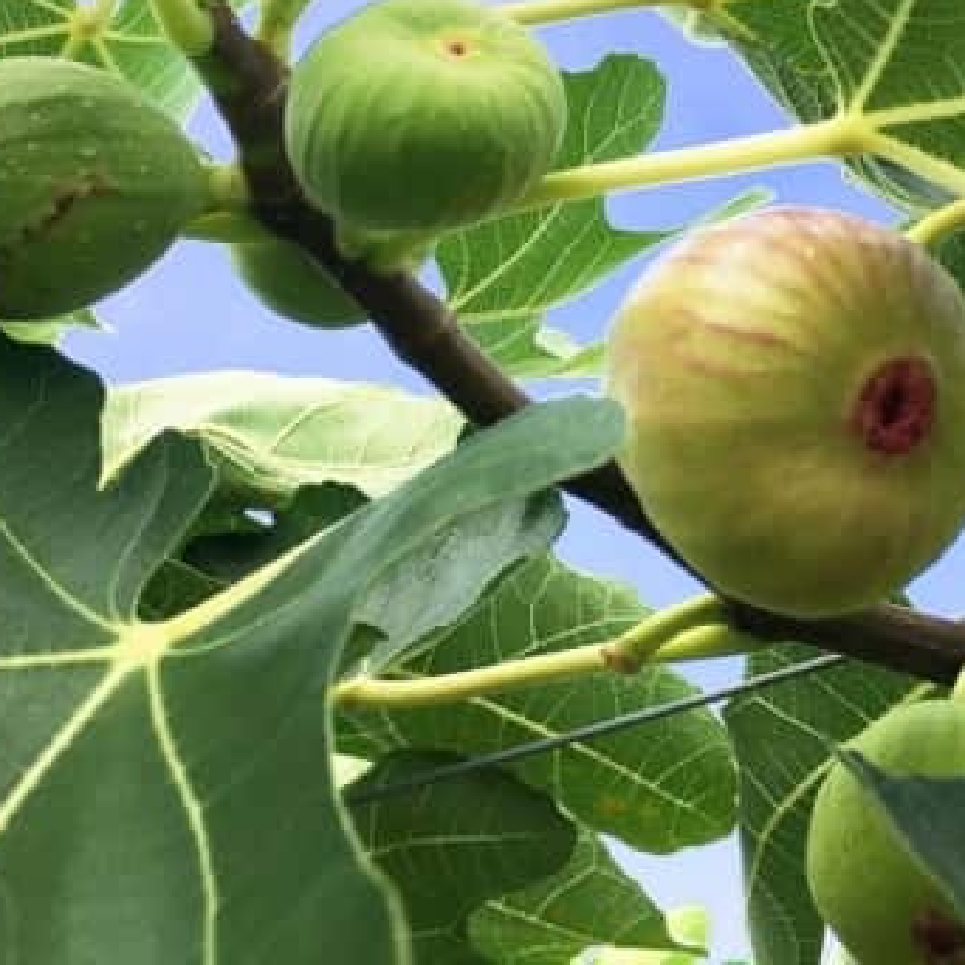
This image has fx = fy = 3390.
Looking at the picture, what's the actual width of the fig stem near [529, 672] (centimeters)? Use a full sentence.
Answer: In reality, the fig stem near [529, 672] is 0.4 centimeters wide.
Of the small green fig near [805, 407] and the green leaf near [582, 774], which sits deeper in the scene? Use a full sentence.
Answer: Of the small green fig near [805, 407] and the green leaf near [582, 774], the camera is farther from the green leaf.
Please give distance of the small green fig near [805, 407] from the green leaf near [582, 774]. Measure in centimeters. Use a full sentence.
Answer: The 3D distance between the small green fig near [805, 407] and the green leaf near [582, 774] comes to 17.4 centimeters.
